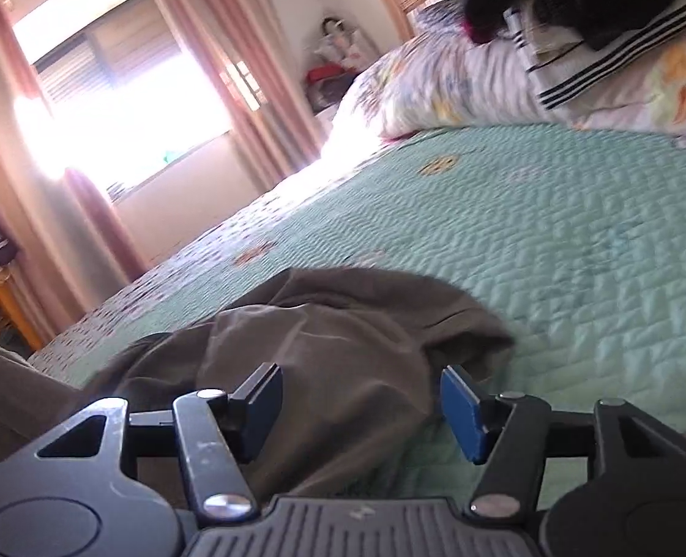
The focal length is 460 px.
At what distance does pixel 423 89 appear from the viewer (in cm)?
90.0

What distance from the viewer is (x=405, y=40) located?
1762mm

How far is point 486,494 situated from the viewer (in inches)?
2.31

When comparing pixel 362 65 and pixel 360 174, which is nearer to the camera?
pixel 360 174

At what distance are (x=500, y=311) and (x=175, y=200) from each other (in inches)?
100.00

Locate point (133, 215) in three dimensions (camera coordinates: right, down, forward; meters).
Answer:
(-1.235, -0.362, 2.470)

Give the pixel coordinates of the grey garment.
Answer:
[339, 343]

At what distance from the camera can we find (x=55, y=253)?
2.171 meters

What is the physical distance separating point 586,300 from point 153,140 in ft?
9.570

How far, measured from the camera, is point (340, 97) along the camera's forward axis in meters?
2.309

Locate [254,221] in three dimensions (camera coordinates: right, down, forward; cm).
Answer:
(-26.7, -17.2, 136.1)

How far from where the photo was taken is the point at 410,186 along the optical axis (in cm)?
68.6

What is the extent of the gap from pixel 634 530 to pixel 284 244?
0.777 meters

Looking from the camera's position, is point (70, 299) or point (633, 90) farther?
point (70, 299)

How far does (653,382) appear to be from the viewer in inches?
6.86

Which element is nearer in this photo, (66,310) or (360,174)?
(360,174)

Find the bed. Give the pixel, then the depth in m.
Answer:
[608, 233], 0.293 m

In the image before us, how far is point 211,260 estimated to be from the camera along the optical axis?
114.9 cm

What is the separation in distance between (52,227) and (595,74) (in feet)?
8.586
